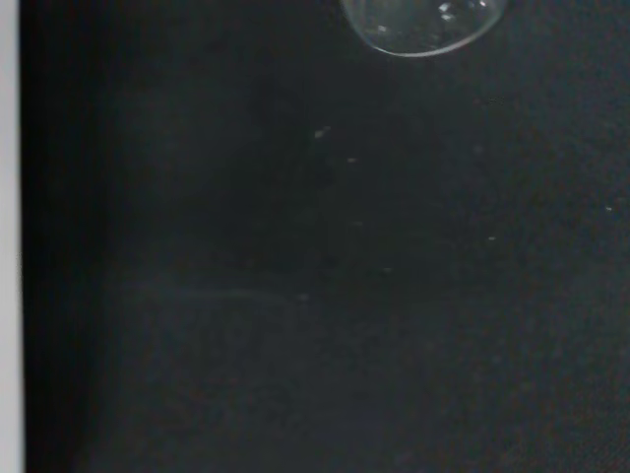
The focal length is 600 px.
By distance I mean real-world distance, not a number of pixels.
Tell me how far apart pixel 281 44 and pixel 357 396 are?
117 millimetres

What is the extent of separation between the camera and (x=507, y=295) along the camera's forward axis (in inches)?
5.56

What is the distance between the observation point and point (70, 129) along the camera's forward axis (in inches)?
8.23

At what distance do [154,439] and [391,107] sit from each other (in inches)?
4.32

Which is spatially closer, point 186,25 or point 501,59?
point 501,59

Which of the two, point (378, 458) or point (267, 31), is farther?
point (267, 31)

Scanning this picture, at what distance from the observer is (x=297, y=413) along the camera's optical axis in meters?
0.143

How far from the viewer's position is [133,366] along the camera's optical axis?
0.162 m

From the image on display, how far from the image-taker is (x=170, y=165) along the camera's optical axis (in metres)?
0.189

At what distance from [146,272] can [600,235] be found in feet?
0.395

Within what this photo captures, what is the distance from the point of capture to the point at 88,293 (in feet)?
0.581

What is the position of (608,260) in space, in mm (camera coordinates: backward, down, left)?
(-138, 5, -66)

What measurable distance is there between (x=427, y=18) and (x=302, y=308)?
97 millimetres

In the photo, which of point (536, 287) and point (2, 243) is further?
point (2, 243)

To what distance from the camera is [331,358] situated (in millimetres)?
147

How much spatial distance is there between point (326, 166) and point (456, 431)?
79 mm

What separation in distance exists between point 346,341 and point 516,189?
0.188 feet

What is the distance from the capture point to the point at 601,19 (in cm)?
16.6

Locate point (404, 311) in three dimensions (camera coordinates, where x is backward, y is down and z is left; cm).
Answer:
(-14.7, 1.8, -2.1)

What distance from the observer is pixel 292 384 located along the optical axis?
0.482ft

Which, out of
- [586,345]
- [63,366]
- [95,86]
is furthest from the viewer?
[95,86]

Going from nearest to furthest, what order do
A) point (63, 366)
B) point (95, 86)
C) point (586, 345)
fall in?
point (586, 345), point (63, 366), point (95, 86)

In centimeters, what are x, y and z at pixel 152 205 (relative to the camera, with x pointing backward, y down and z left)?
(-18.4, -1.0, 5.1)
